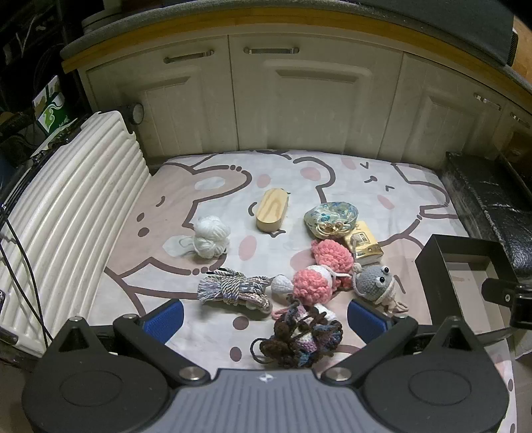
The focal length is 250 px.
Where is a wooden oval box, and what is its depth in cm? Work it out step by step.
Location: (273, 209)
Endpoints: (257, 205), (285, 214)
Span in pixels = sqrt((285 - 257)**2 + (214 - 205)**2) = 29 px
Real span ~ 5.2 cm
Distance = focal length * real span / span in pixels = 250 * 5.2 / 29 = 44.8 cm
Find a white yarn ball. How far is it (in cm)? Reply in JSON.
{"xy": [211, 235], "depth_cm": 36.5}
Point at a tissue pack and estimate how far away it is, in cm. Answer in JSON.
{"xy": [365, 244], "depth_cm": 35.9}
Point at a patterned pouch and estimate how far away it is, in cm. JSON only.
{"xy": [331, 215], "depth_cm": 39.0}
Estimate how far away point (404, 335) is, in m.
0.074
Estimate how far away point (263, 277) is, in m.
0.338
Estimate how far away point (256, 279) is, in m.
0.333
